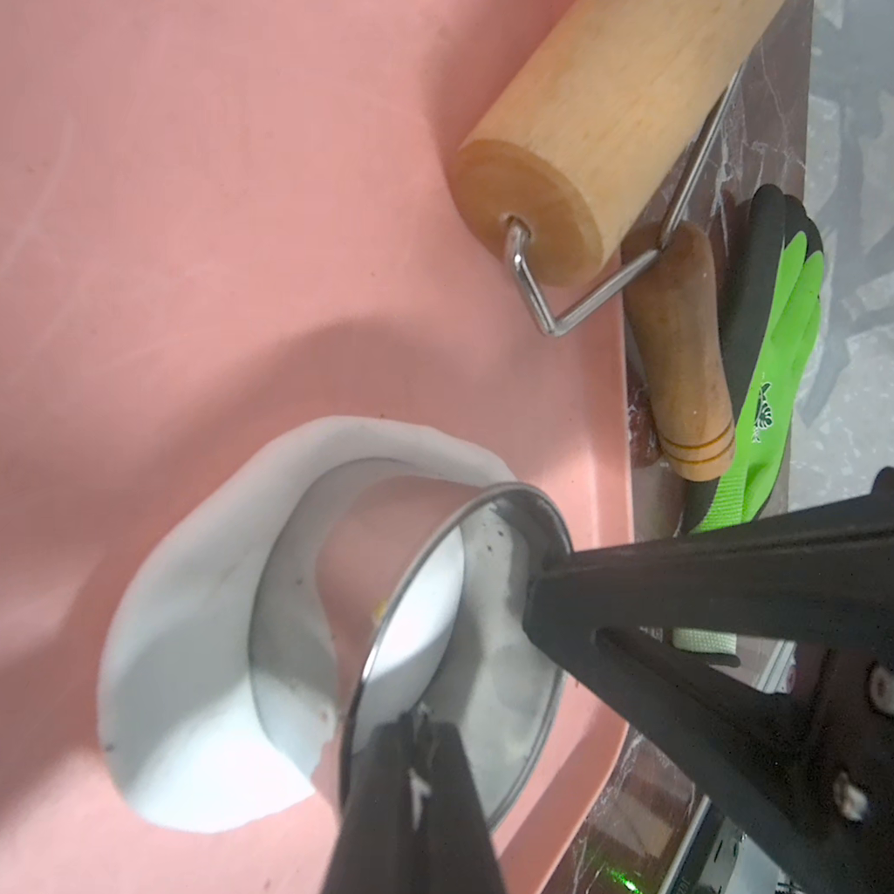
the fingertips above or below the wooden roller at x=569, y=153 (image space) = below
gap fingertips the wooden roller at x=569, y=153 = 10.5 cm
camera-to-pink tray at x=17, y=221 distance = 8.0 cm
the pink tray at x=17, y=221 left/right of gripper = left
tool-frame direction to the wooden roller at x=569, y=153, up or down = up
